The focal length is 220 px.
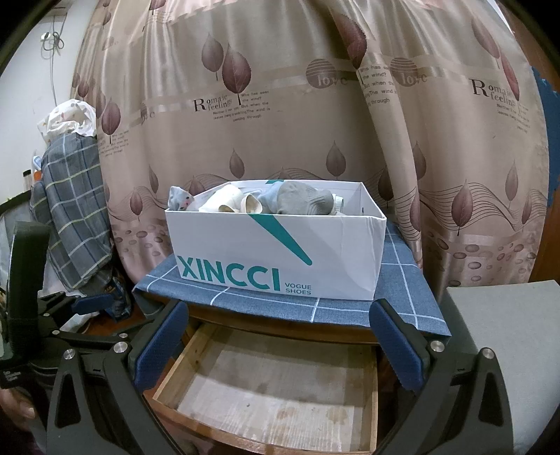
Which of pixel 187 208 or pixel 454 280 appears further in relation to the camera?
pixel 454 280

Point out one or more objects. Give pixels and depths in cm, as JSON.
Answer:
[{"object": "leaf-print curtain", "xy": [280, 105], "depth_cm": 48.2}, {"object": "white XINCCI shoe box", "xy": [280, 252], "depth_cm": 25.3}]

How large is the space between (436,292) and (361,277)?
16.59 inches

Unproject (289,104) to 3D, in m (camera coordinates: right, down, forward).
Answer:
(0.028, -0.338, 0.472)

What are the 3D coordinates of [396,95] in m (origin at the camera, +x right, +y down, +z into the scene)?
(0.211, -0.257, 0.280)

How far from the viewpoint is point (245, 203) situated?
31.2cm

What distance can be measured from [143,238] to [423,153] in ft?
3.03

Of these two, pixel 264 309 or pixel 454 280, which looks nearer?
pixel 264 309

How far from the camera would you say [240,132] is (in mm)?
556

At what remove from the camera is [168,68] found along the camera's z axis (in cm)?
45.6

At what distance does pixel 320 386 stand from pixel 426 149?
0.57 meters

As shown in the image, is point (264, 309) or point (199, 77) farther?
point (199, 77)

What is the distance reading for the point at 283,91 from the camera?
0.46 m

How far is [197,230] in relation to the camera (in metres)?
0.27

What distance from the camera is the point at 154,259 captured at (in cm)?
71.1

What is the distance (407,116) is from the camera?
37.9cm

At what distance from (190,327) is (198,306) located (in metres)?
0.18

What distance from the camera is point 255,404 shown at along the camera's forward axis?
31.5 cm
